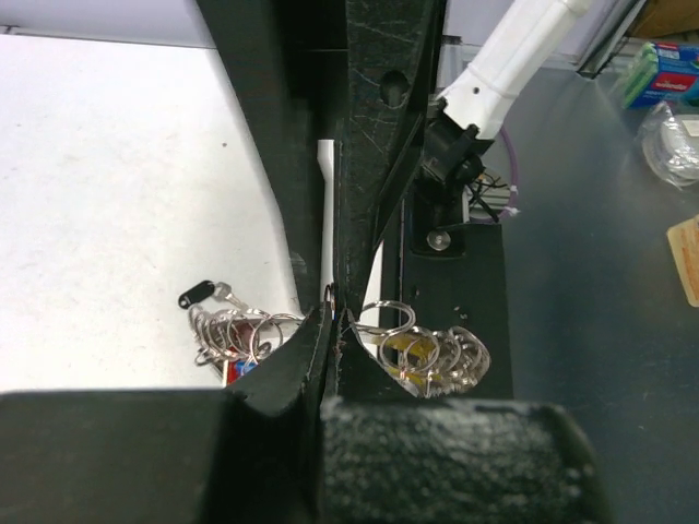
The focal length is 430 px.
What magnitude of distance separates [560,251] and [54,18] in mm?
901

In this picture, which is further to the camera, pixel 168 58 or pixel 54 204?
pixel 168 58

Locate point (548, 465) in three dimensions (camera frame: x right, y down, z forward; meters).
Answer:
(0.014, 0.014, 0.030)

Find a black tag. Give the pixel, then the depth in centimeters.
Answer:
(197,293), 53.4 centimeters

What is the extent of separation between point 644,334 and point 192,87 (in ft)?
2.39

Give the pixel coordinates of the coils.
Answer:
(437, 352)

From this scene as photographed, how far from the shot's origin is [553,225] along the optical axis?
58.7 cm

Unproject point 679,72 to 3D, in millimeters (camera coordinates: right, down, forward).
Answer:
(469, -274, 599)

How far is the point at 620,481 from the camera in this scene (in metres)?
0.46

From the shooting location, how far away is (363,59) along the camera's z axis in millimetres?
108

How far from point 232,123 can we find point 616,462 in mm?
663

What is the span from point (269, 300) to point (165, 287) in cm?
13.3

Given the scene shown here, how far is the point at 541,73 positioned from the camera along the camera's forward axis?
69.8cm

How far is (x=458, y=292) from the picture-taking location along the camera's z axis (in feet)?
1.79

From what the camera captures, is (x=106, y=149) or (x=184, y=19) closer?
(x=106, y=149)

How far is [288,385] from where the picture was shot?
0.265ft

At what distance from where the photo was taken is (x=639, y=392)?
502 millimetres

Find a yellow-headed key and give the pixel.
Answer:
[413, 352]

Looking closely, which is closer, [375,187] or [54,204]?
[375,187]

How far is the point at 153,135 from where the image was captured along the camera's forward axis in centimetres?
63.1
